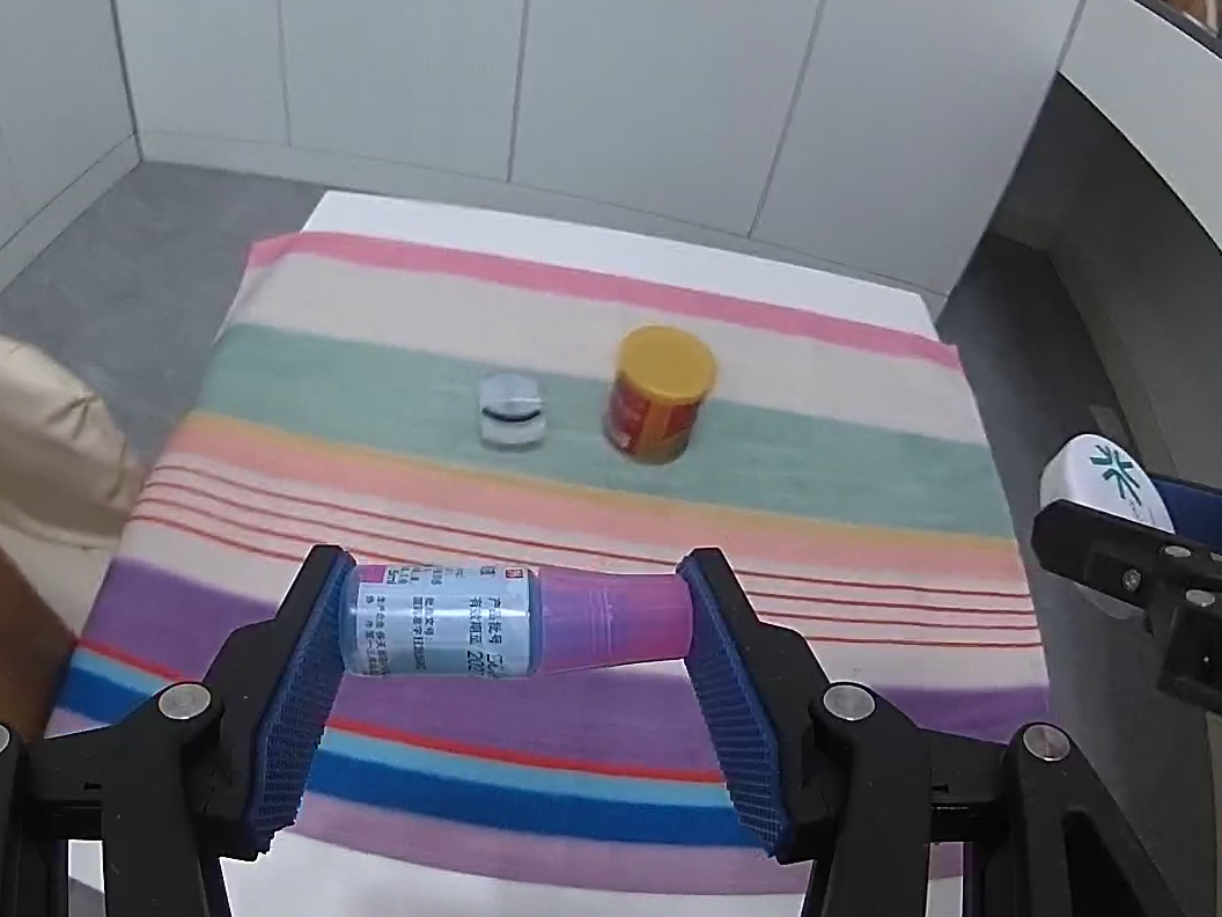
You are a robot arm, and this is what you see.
The camera is separated from the yellow lid at pixel (667, 366) by 0.390 meters.
The distance separating the small bottle at pixel (435, 616) and the yellow lid at pixel (667, 366) is roughly 0.308 meters.
The real width of the yellow lid at pixel (667, 366) is roughly 0.057 meters.
The small bottle at pixel (435, 616) appears at a camera distance of 0.102 meters.
